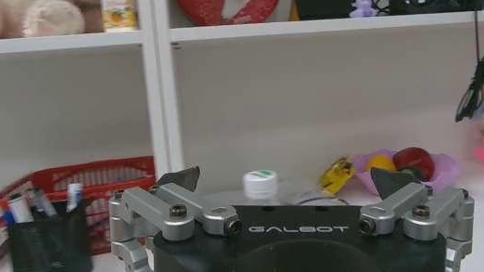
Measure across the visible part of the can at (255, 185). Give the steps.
True size ≈ 3.3 cm
Edge pixels: (243, 185), (277, 185)
Size in the image = 277 - 243 = 34 px
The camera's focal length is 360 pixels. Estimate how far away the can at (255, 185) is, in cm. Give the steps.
Distance = focal length × true size / size in the image = 360 × 3.3 / 34 = 34.9 cm
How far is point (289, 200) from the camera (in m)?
0.661
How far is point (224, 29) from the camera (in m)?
0.523
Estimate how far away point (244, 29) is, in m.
0.528
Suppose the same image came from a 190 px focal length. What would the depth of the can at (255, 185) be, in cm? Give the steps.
Distance = focal length × true size / size in the image = 190 × 3.3 / 34 = 18.4 cm
